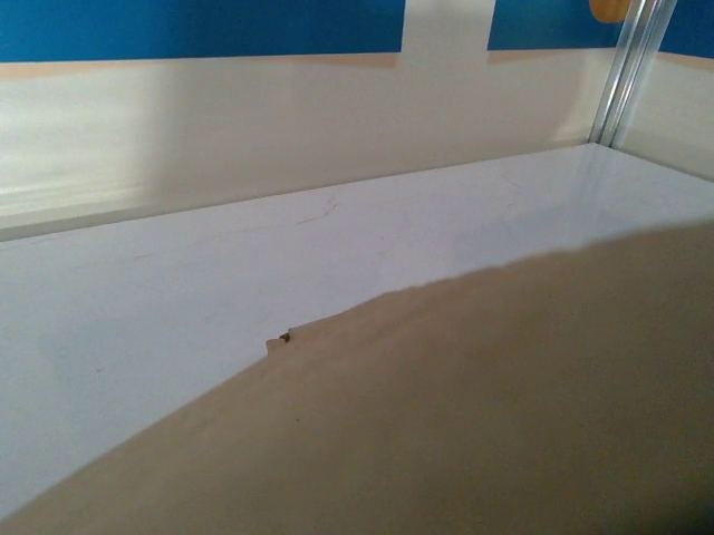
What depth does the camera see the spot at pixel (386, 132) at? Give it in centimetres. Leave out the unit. 51.8
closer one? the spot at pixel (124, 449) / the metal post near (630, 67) spot at pixel (124, 449)
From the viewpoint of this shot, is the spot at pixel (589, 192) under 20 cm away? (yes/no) No.
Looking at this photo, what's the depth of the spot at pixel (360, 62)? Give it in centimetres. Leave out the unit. 46.2
